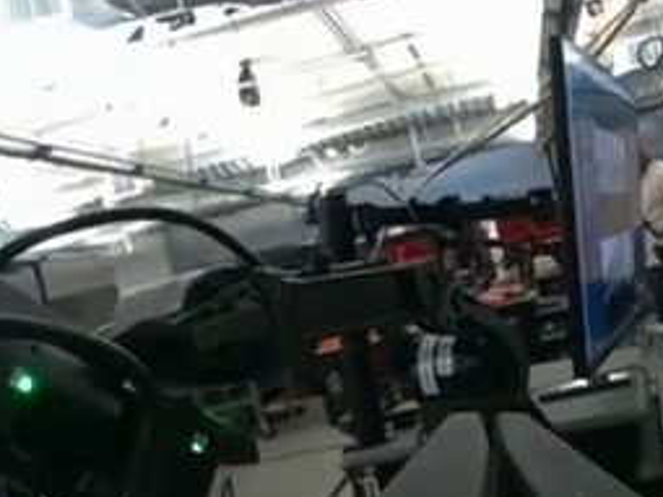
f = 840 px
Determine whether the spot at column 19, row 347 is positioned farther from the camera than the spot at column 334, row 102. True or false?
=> false
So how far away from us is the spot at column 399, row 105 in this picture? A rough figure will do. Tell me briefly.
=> Its depth is about 5.4 m.
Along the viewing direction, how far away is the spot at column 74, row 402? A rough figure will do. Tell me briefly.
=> It's 0.3 m away.
